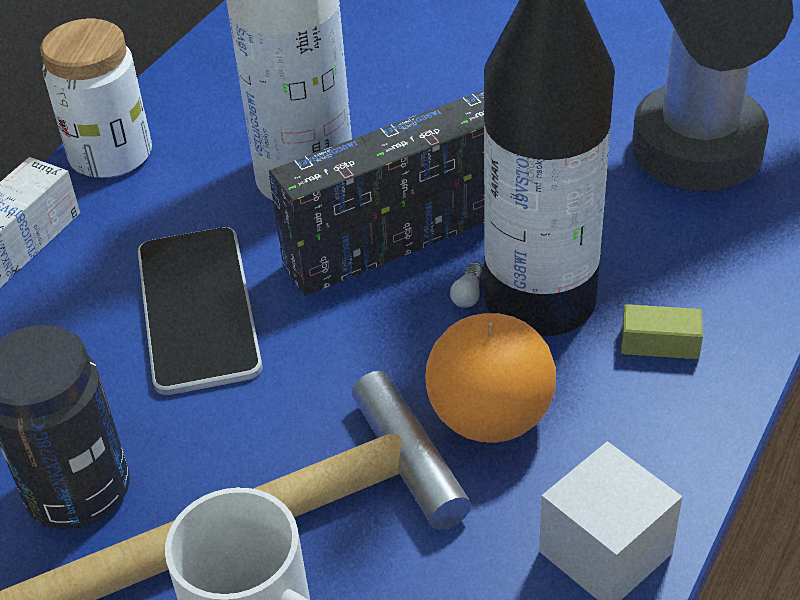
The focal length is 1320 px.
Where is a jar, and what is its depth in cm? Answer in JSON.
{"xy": [58, 429], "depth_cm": 71.7}
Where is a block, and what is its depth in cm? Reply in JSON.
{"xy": [608, 523], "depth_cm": 70.4}
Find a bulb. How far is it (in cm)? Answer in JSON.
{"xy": [467, 286], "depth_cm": 88.5}
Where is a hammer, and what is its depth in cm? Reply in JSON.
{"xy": [295, 489], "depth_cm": 76.6}
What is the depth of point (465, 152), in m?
0.902
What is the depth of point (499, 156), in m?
0.787
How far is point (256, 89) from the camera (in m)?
0.915
